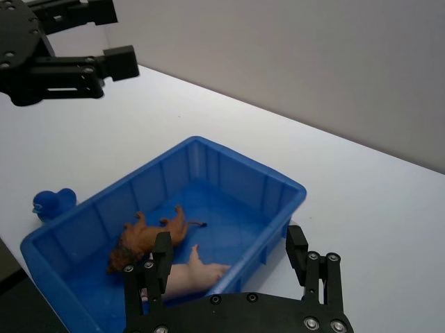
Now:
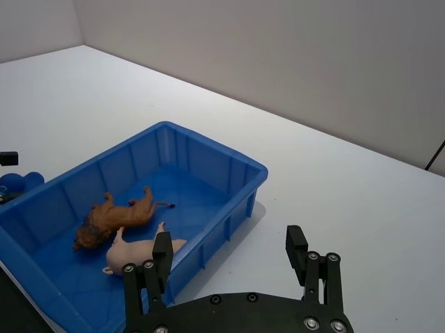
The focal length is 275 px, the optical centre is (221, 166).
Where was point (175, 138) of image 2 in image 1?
[206, 153]
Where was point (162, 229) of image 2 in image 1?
[196, 253]
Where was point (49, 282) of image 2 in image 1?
[86, 314]
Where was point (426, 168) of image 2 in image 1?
out of view
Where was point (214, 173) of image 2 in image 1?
[247, 191]
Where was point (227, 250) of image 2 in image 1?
[263, 275]
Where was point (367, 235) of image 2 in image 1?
[415, 261]
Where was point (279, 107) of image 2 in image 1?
[309, 117]
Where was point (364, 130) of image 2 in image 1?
[404, 142]
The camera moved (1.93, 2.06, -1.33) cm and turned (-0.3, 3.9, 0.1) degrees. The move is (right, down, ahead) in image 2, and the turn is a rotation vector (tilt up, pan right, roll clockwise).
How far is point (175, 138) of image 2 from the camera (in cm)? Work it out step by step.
Same point in image 1: (206, 153)
Lens distortion: small
Without the rotation = (206, 153) rotated by (0.3, -3.9, -0.1) degrees = (187, 152)
Shift in y = 152 - 138 = 14 px
Pixels from centre = 152 - 166 = -14 px
Depth = (focal length · move down - pixels from centre · move ahead) / shift = (275 · 2.06 - (-14) · (-1.33)) / 14 = (566.5 - 18.62) / 14 = 547.88 / 14 = 39.1 cm
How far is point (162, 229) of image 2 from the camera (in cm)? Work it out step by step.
Same point in image 1: (196, 253)
Lens distortion: small
Without the rotation = (196, 253) rotated by (0.3, -3.9, -0.1) degrees = (177, 252)
Shift in y = 252 - 229 = 23 px
Pixels from centre = 252 - 166 = 86 px
Depth = (focal length · move down - pixels from centre · move ahead) / shift = (275 · 2.06 - 86 · (-1.33)) / 23 = (566.5 - (-114.38)) / 23 = 680.88 / 23 = 29.6 cm
